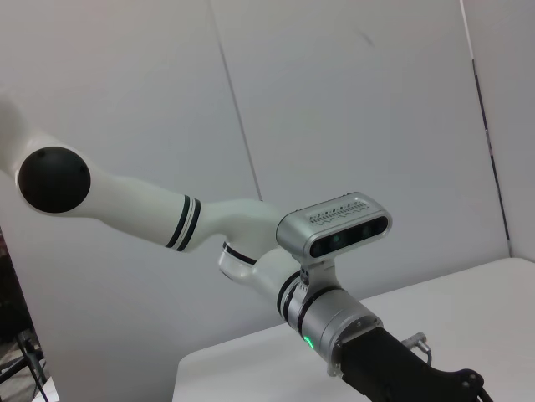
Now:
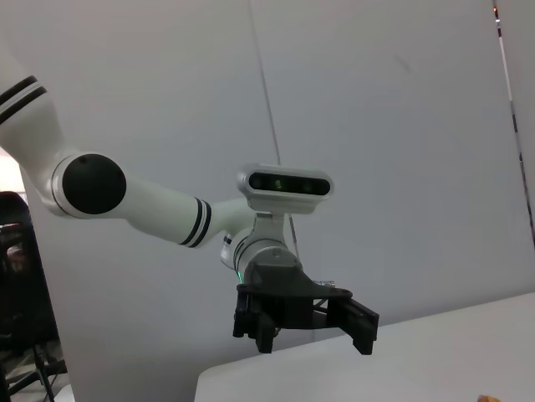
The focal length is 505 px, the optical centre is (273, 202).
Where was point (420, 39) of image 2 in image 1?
[384, 12]
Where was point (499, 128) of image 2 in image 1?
[466, 98]
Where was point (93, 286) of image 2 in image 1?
[69, 281]
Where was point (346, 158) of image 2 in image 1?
[315, 137]
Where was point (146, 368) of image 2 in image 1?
[129, 357]
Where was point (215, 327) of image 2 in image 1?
[195, 312]
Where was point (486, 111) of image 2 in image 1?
[452, 82]
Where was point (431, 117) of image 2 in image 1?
[398, 91]
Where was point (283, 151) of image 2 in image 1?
[252, 133]
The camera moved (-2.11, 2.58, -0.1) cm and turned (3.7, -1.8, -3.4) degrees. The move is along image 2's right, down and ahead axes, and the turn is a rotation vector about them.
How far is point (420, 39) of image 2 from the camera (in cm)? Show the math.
Same point in image 1: (384, 12)
Lens distortion: small
Without the rotation = (384, 12) rotated by (-3.7, 1.8, 3.4) degrees = (408, 54)
Shift in y = 54 - 39 = 15 px
Pixels from centre = 54 - 202 = -148 px
Depth = (focal length · move down - pixels from centre · move ahead) / shift = (505 · 2.58 - (-148) · (-0.1)) / 15 = (1302.9 - 14.8) / 15 = 1288.1 / 15 = 85.9 cm
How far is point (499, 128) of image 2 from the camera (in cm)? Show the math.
Same point in image 1: (466, 98)
Lens distortion: small
Without the rotation = (466, 98) rotated by (-3.7, 1.8, 3.4) degrees = (487, 143)
Shift in y = 143 - 128 = 15 px
Pixels from centre = 143 - 202 = -59 px
Depth = (focal length · move down - pixels from centre · move ahead) / shift = (505 · 2.58 - (-59) · (-0.1)) / 15 = (1302.9 - 5.9) / 15 = 1297 / 15 = 86.5 cm
